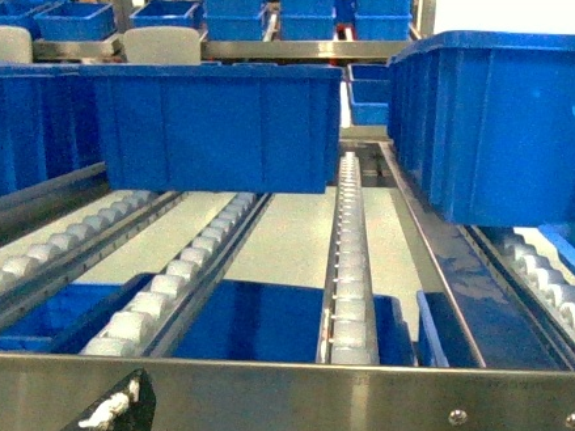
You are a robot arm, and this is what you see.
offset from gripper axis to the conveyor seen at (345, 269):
5 millimeters right; 172 millimeters down
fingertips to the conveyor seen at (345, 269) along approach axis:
324 millimeters
